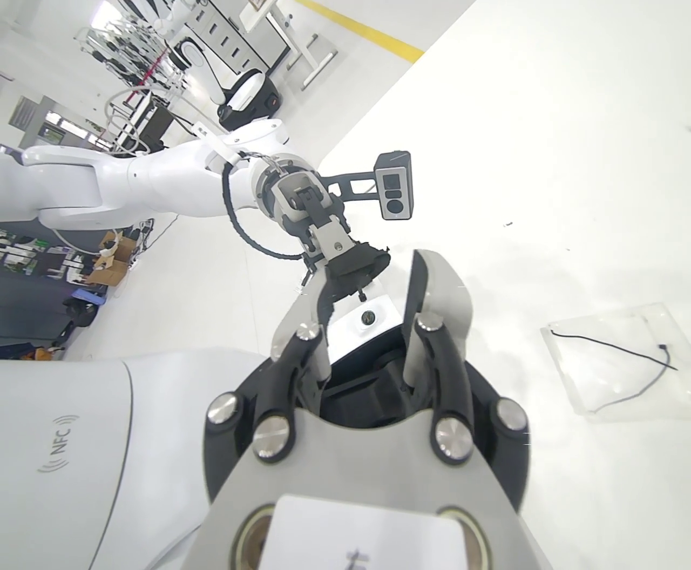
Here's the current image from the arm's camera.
How far does the camera sit from pixel [524, 53]? (in inches)
16.8 in
What's the distance from my viewpoint to pixel [608, 216]? (in inches)
11.5 in
What's the distance from my viewpoint to pixel [431, 143]? (in inches)
18.6 in
how far away is pixel [80, 218] from the camera in this shot
(in inches)
13.5 in
Let me know the depth of pixel [535, 207]. (in inches)
13.3 in
For this photo, is pixel [349, 68] or pixel [109, 308] closer to the camera?
pixel [349, 68]
